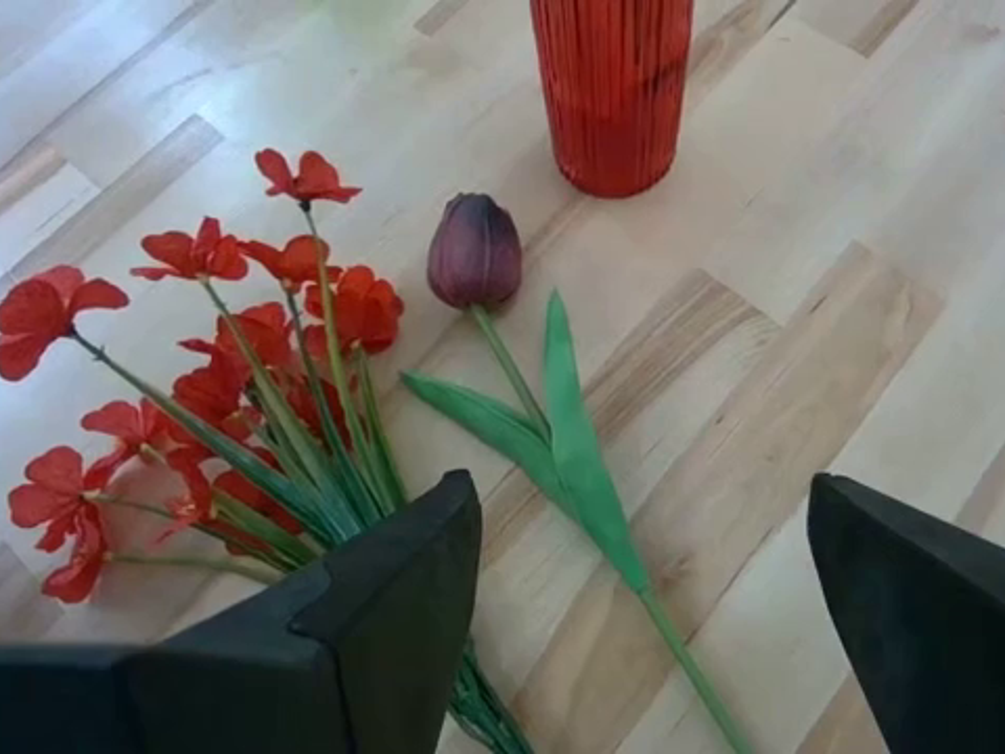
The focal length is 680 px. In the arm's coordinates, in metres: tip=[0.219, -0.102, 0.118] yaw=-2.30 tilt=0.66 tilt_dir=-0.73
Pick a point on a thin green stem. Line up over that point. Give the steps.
Thin green stem: pixel (666, 627)
Where the gripper would land: (617, 551)
Error right in the picture ≈ 0.016 m
Error up in the picture ≈ -0.024 m
Picture right, in the arm's axes = (cos(yaw), sin(yaw)) = (cos(-2.30), sin(-2.30)) = (-0.666, -0.746)
Picture up, in the arm's axes = (-sin(yaw), cos(yaw)) = (0.746, -0.666)
Move = error right × picture right + error up × picture up = 0.016 × (-0.666, -0.746) + (-0.024) × (0.746, -0.666) = (-0.029, 0.004) m
Target = tip + move = (0.219, -0.102) + (-0.029, 0.004) = (0.190, -0.098) m
Distance to move = √((-0.029)² + 0.004²) = 0.029 m
Lined up already (within 0.02 m)? 0.029 ≥ 0.02, so no
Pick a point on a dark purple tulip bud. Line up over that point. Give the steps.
Dark purple tulip bud: pixel (476, 260)
Where the gripper would land: (617, 551)
Error right in the picture ≈ -0.050 m
Error up in the picture ≈ 0.101 m
Picture right, in the arm's axes = (cos(yaw), sin(yaw)) = (cos(-2.30), sin(-2.30)) = (-0.666, -0.746)
Picture up, in the arm's axes = (-sin(yaw), cos(yaw)) = (0.746, -0.666)
Move = error right × picture right + error up × picture up = -0.050 × (-0.666, -0.746) + 0.101 × (0.746, -0.666) = (0.109, -0.030) m
Target = tip + move = (0.219, -0.102) + (0.109, -0.030) = (0.328, -0.132) m
Distance to move = √(0.109² + (-0.030)²) = 0.113 m
Lined up already (within 0.02 m)? 0.113 ≥ 0.02, so no
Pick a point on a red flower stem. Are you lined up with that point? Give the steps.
Red flower stem: pixel (225, 566)
Where the gripper would land: (617, 551)
Error right in the picture ≈ -0.138 m
Error up in the picture ≈ -0.004 m
Picture right, in the arm's axes = (cos(yaw), sin(yaw)) = (cos(-2.30), sin(-2.30)) = (-0.666, -0.746)
Picture up, in the arm's axes = (-sin(yaw), cos(yaw)) = (0.746, -0.666)
Move = error right × picture right + error up × picture up = -0.138 × (-0.666, -0.746) + (-0.004) × (0.746, -0.666) = (0.089, 0.106) m
Target = tip + move = (0.219, -0.102) + (0.089, 0.106) = (0.308, 0.004) m
Distance to move = √(0.089² + 0.106²) = 0.138 m
Lined up (within 0.02 m)? 0.138 ≥ 0.02, so no
